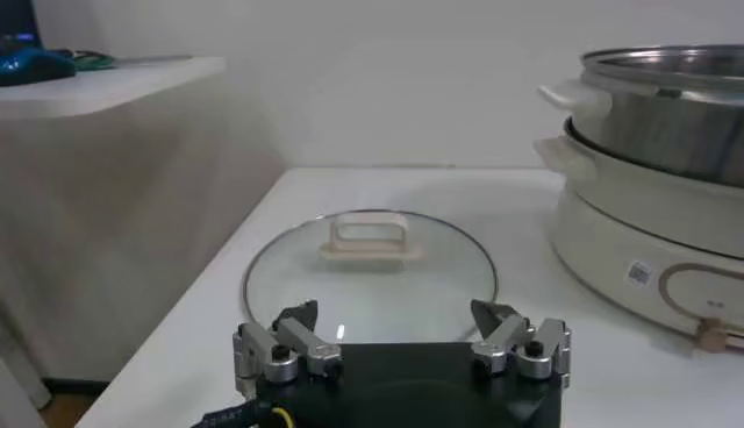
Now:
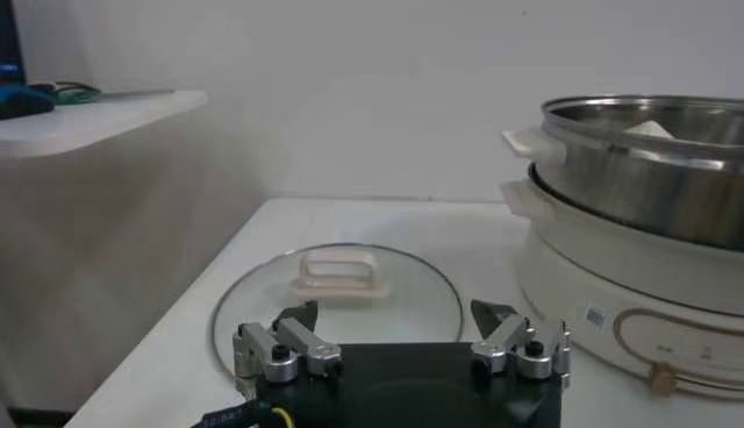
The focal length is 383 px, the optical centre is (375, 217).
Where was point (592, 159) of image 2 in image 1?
[641, 107]
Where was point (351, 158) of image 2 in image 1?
[372, 125]
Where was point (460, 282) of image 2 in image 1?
[492, 247]
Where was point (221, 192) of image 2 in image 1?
[240, 163]
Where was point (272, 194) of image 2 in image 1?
[292, 164]
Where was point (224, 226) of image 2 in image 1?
[245, 197]
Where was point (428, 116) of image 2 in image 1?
[451, 79]
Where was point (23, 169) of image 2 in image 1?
[45, 144]
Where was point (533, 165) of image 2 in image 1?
[569, 121]
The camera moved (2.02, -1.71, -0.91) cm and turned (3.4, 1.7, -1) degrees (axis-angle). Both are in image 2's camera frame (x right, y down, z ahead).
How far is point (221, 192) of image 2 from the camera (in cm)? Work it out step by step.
Same point in image 1: (240, 163)
Lens distortion: small
Corrected for the turn = (240, 163) rotated by (-3.4, -1.7, 1) degrees = (229, 183)
Shift in y = 183 - 192 = -9 px, too small to triangulate
Depth ≈ 77.0 cm
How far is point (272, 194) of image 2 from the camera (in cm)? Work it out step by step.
Same point in image 1: (292, 164)
Lens distortion: small
Corrected for the turn = (292, 164) rotated by (-3.4, -1.7, 1) degrees = (281, 185)
Shift in x = 281 - 272 = 9 px, too small to triangulate
Depth ≈ 76.4 cm
